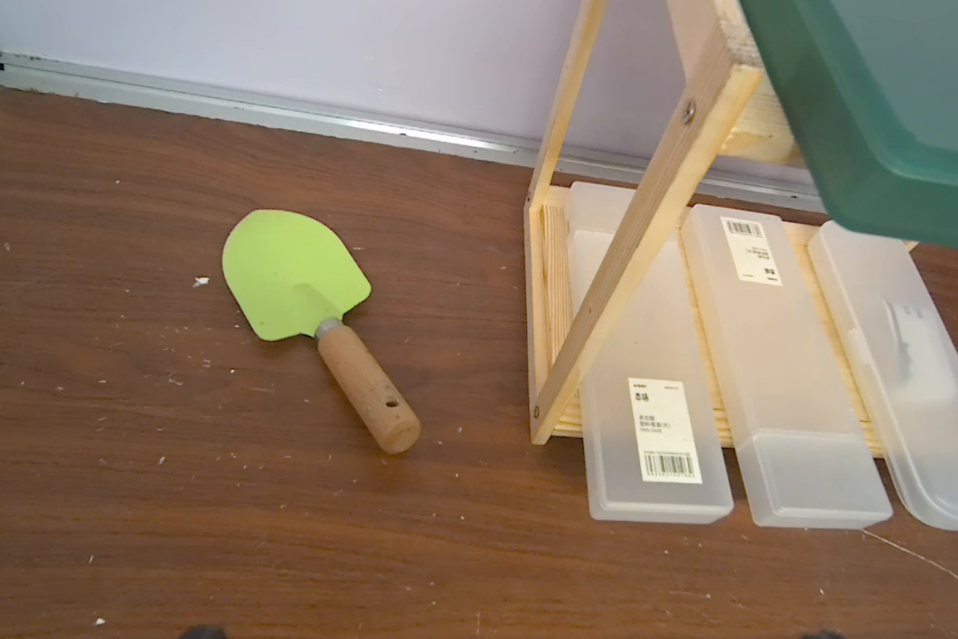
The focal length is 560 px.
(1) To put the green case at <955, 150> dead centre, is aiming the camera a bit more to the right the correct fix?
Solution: yes
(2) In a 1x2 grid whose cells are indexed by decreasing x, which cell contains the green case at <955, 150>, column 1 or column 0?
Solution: column 0
